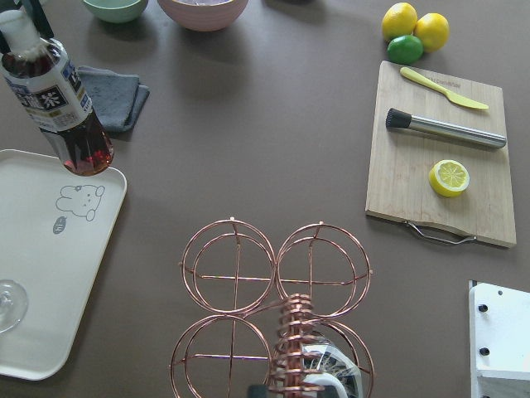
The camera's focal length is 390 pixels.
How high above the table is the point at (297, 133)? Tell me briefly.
Measured up from the table, the point at (297, 133) is at 0.0 cm.
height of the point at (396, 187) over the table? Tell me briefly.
Measured up from the table, the point at (396, 187) is at 1.7 cm.
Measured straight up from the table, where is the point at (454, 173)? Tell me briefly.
The point at (454, 173) is 3.7 cm above the table.
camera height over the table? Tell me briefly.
The camera is 54.2 cm above the table.
